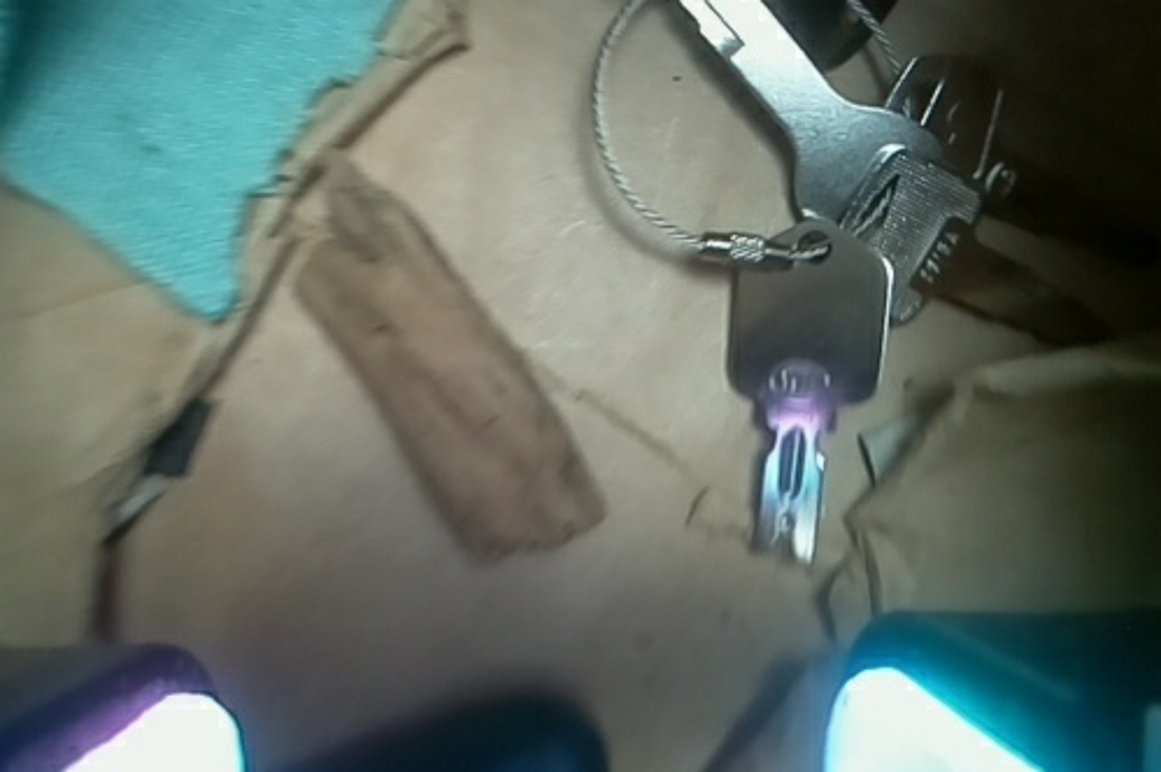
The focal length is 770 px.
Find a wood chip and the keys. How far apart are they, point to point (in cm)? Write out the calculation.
Wood chip: pixel (447, 377), depth ≈ 11.4 cm
Keys: pixel (815, 249), depth ≈ 11.8 cm
Offset across the image ≈ 6.0 cm
Depth offset = 11.8 − 11.4 = 0.4 cm
Straight-line distance = √(offset across the image² + depth offset²) = √(6.0² + 0.4²) = 6.0 cm
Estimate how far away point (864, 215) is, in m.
0.118
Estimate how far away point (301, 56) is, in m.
0.113
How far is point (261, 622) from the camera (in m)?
0.118
